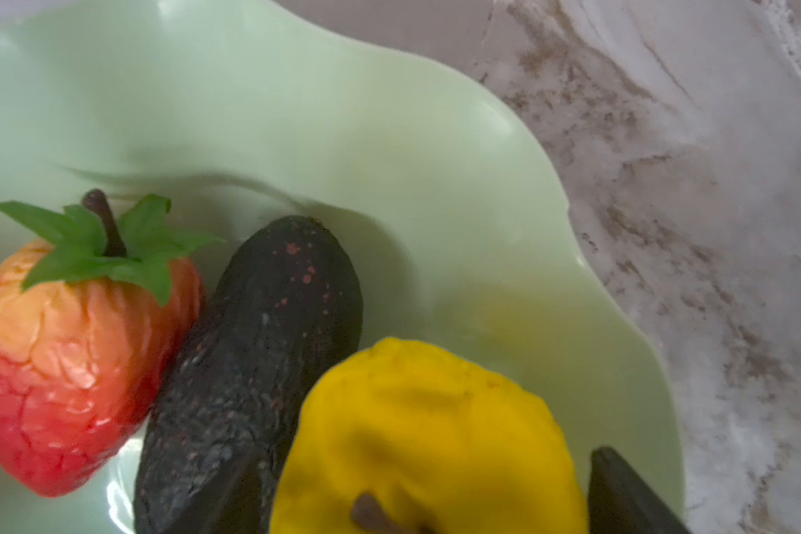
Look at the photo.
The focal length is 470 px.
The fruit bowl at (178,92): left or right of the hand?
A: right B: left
B

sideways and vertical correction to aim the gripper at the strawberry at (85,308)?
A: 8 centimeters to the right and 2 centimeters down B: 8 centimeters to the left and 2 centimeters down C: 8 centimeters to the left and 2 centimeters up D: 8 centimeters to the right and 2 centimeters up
C

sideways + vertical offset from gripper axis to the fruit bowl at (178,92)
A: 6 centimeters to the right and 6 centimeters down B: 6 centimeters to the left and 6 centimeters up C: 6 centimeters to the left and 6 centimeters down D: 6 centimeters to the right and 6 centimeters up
B

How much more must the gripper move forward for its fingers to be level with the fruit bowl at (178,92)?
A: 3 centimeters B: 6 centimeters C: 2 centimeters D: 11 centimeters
B

